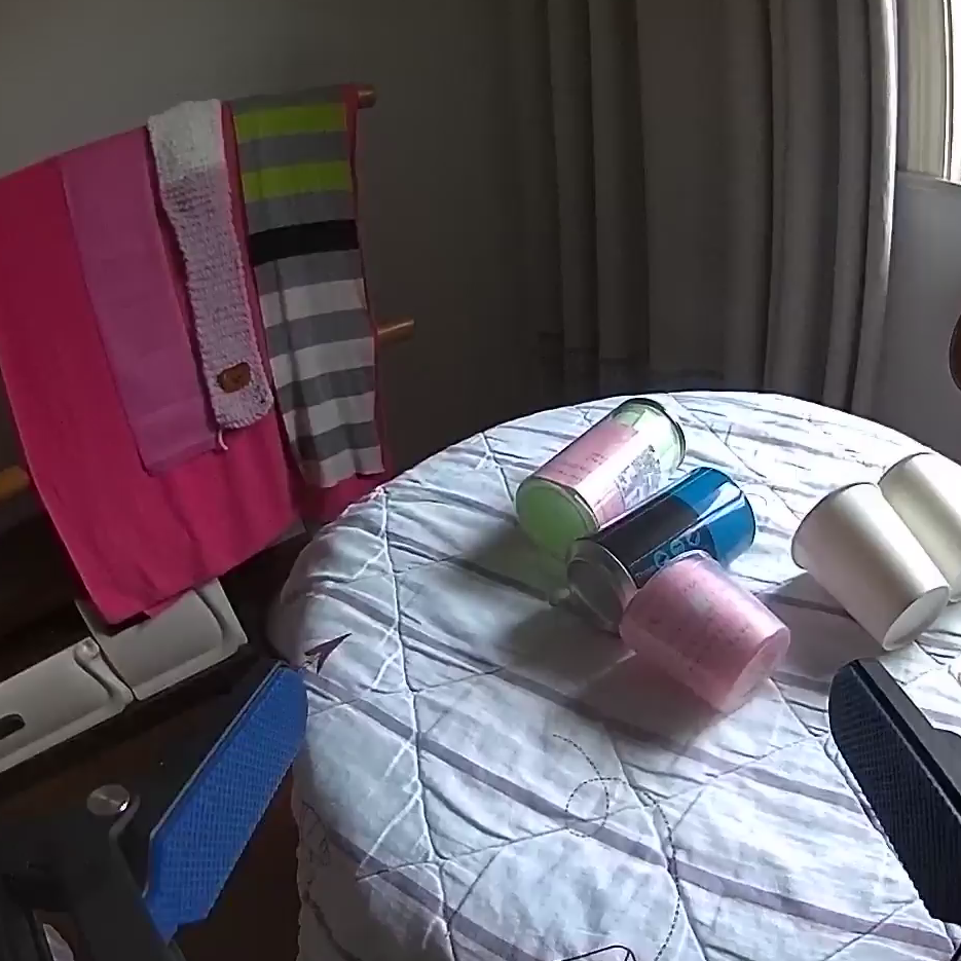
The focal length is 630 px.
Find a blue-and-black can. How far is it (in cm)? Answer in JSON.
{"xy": [706, 512], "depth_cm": 36.6}
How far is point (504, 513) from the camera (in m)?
0.467
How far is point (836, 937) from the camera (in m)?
0.192
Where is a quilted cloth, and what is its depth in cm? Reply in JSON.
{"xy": [546, 855], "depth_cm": 24.2}
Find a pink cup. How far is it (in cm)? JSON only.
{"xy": [694, 623], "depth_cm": 29.8}
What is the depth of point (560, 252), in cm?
133.3
